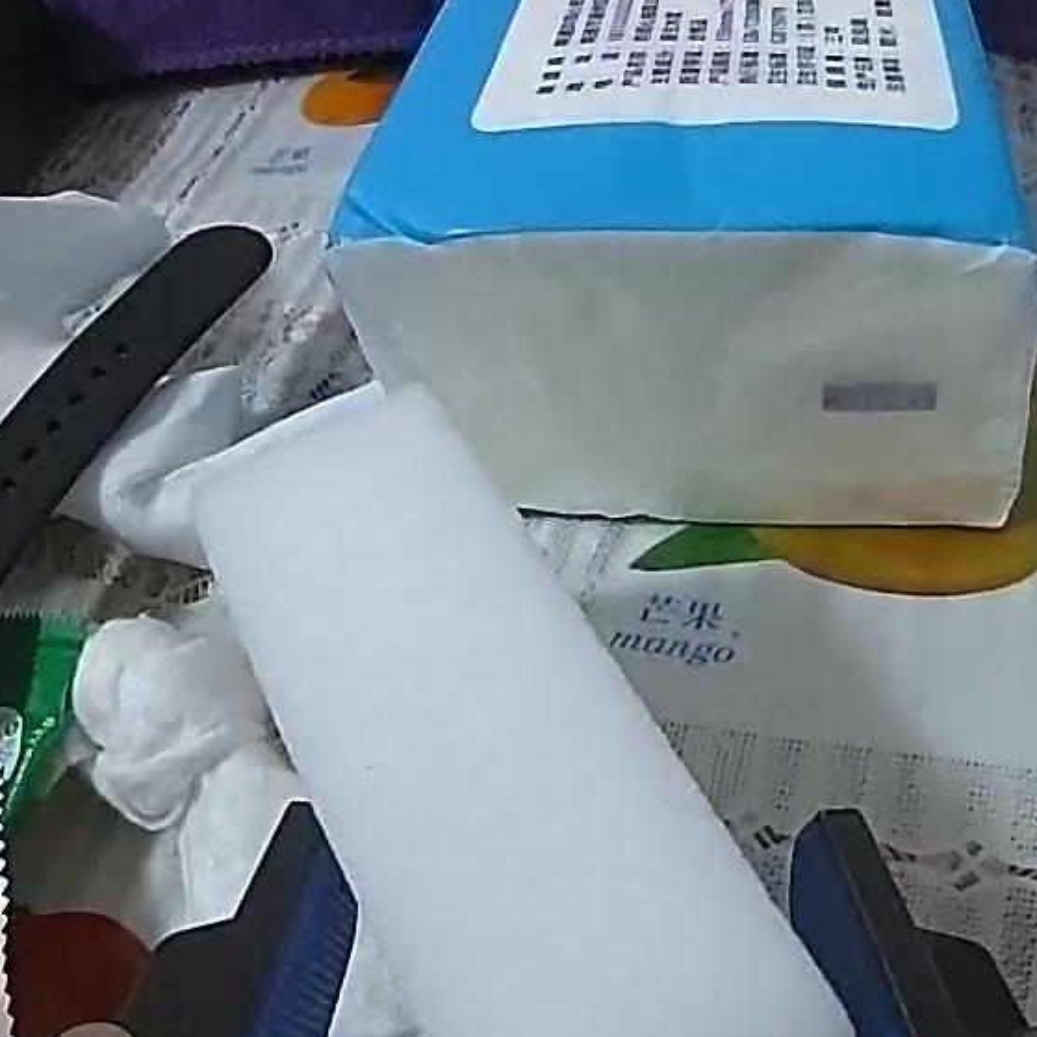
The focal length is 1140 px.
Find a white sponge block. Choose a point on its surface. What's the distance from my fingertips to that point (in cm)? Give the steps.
Where the fingertips would meet: pixel (585, 858), depth ≈ 12.9 cm
White sponge block: pixel (607, 985), depth ≈ 8.8 cm
Ahead = object depth − fingertip depth = 8.8 − 12.9 = -4.1 cm
Right of the fingertips ≈ 0.1 cm
Down from the fingertips ≈ 0.0 cm
Distance = √(ahead² + right² + down²) = √((-4.1)² + 0.1² + 0.0²) = 4.1 cm
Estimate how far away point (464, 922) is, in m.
0.093
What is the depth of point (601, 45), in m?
0.152
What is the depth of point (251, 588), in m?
0.116
